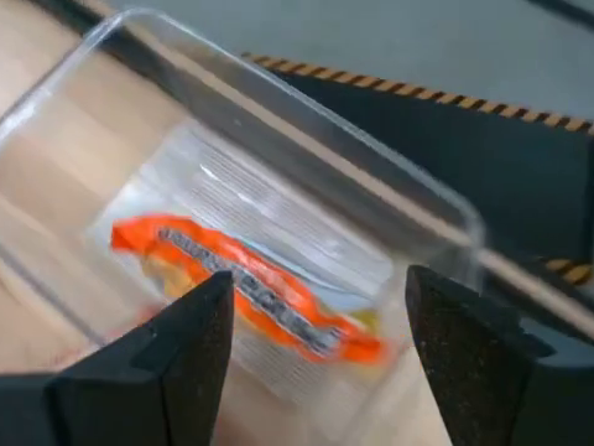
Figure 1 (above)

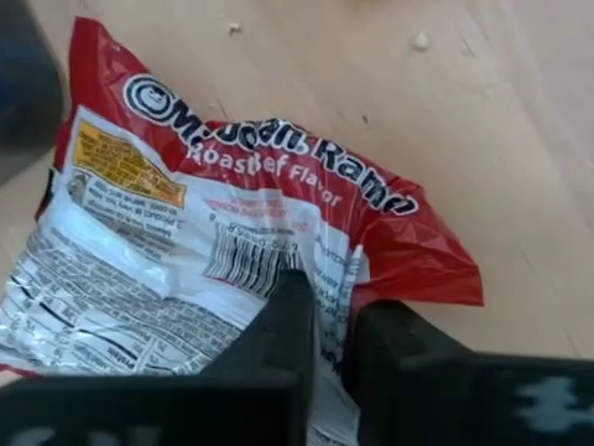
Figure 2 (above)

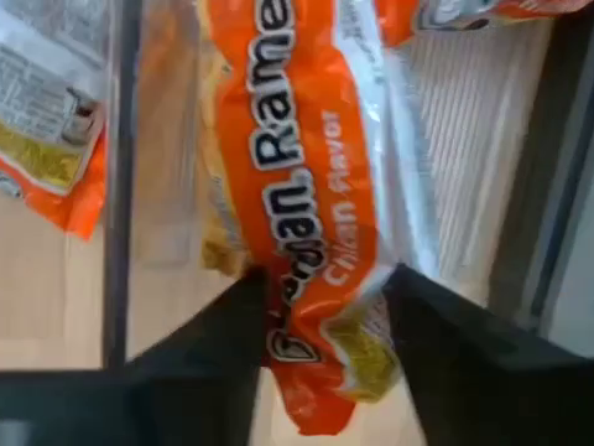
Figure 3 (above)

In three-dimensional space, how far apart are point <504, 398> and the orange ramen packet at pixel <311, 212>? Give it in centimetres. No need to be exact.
5
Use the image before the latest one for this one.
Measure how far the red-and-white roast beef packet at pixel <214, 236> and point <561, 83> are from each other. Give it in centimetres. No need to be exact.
10
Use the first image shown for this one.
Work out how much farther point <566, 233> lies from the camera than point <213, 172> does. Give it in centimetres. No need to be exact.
76
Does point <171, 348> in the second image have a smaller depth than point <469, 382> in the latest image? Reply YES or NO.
NO
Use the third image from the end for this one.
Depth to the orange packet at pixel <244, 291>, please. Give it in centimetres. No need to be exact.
27
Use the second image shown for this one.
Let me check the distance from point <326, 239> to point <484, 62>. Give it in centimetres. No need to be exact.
6
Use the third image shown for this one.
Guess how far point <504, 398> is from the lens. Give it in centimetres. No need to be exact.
6
